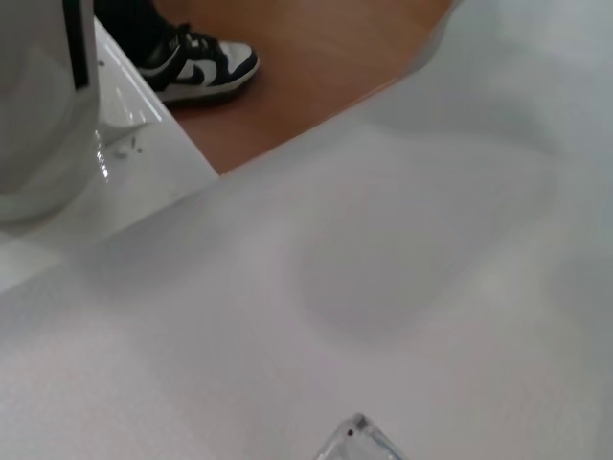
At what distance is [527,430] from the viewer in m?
0.296

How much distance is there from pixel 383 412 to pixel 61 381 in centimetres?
14.7

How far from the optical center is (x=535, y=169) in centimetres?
37.1

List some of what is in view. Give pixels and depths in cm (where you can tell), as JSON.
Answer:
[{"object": "wooden floor", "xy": [316, 67], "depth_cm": 126.4}, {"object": "glasses", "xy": [356, 440]}]

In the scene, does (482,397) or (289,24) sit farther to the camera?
(289,24)

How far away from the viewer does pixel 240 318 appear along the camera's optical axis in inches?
11.25

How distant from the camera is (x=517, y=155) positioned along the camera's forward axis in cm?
37.2

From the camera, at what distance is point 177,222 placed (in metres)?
0.298

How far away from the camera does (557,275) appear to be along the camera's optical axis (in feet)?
1.120

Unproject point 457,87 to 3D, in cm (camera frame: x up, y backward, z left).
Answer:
(9.5, -38.6, -9.6)

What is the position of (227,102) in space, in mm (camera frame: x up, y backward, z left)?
(262, -1176, 173)

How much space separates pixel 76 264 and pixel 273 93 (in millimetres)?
985

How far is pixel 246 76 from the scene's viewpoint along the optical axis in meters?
1.146

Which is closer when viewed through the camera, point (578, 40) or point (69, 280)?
point (69, 280)

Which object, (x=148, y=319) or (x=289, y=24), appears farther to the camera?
(x=289, y=24)

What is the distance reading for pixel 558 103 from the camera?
15.62 inches

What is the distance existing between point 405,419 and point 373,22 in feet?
3.976

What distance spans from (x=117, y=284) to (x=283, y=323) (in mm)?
82
